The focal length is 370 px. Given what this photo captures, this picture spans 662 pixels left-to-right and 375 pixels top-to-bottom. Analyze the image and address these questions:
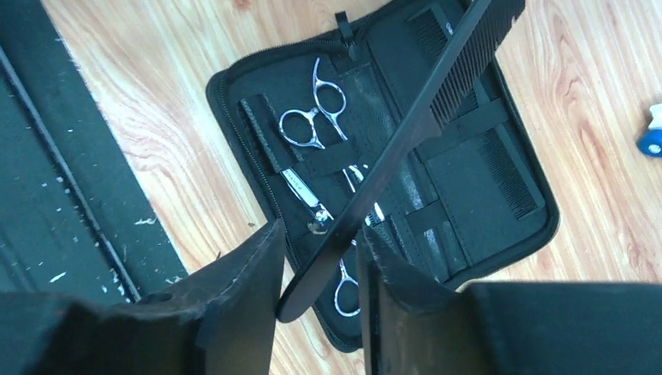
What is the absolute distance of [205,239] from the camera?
0.249m

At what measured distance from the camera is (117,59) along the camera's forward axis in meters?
0.236

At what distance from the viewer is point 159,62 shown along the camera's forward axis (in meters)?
0.243

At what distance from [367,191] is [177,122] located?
165 millimetres

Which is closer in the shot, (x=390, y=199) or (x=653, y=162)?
(x=390, y=199)

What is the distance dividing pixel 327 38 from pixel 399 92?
2.62 inches

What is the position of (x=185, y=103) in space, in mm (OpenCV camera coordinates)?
(-98, -57, 247)

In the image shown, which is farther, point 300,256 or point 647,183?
point 647,183

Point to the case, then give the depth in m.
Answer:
[231,77], 0.240 m

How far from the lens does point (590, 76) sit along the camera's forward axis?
0.340 metres

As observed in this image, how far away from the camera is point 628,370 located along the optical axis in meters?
0.029

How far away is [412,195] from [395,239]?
0.037m

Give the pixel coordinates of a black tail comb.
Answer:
[420, 111]

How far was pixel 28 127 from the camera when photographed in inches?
8.78

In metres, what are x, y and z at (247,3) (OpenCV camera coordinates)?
(-0.059, -0.130, 0.259)

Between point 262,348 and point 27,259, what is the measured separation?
0.652 ft

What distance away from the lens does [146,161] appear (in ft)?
0.786

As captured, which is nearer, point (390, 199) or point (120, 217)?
point (120, 217)

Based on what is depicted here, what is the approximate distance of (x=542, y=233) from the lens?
29.3cm

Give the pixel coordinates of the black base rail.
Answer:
(26, 197)
